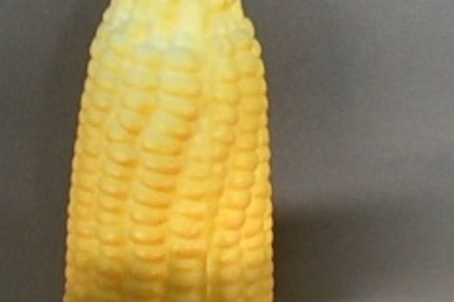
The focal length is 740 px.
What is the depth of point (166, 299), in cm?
14.9
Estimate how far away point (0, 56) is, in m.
0.174
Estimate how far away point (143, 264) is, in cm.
14.7
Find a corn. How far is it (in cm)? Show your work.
Location: (170, 242)
Edges: (69, 207), (270, 207)
Size in pixels = 270 − 69 = 201 px
Real size ≈ 4.3 cm
Distance from the camera = focal length × real size / size in pixels = 740 × 4.3 / 201 = 15.8 cm
